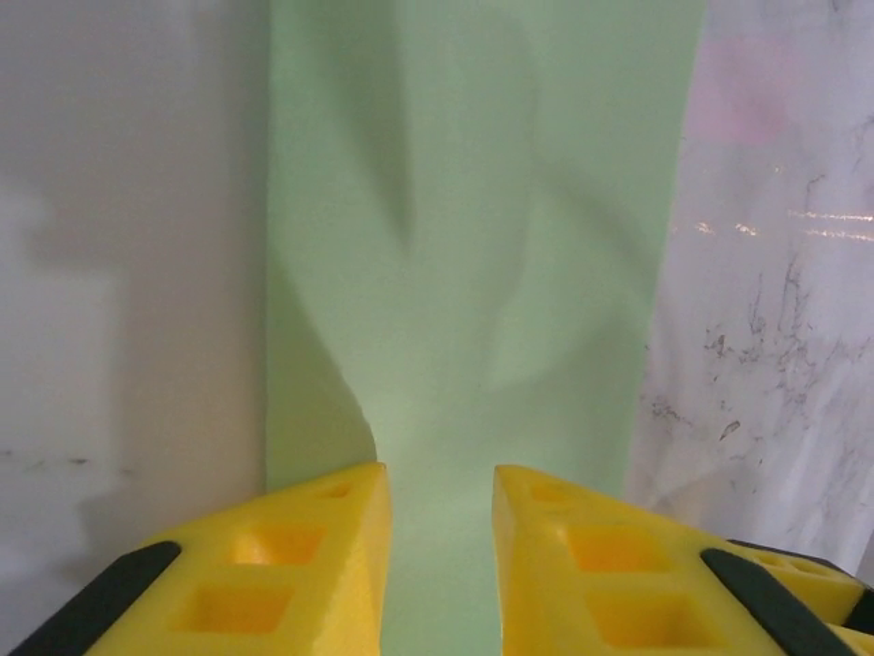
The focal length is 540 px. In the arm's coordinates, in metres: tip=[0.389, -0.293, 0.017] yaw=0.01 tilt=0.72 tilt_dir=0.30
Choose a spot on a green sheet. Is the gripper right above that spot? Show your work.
Green sheet: at (471, 153)
Where the gripper would land: (423, 479)
Error right in the picture ≈ 0.011 m
Error up in the picture ≈ 0.058 m
Picture right, in the arm's axes = (cos(yaw), sin(yaw)) = (cos(0.01), sin(0.01)) = (1.000, 0.010)
Picture up, in the arm's axes = (-sin(yaw), cos(yaw)) = (-0.010, 1.000)
Move = error right × picture right + error up × picture up = 0.011 × (1.000, 0.010) + 0.058 × (-0.010, 1.000) = (0.010, 0.058) m
Goal = tip + move = (0.389, -0.293) + (0.010, 0.058) = (0.399, -0.235) m
Distance to move = √(0.010² + 0.058²) = 0.059 m
Lined up (within 0.02 m)? 0.059 ≥ 0.02, so no
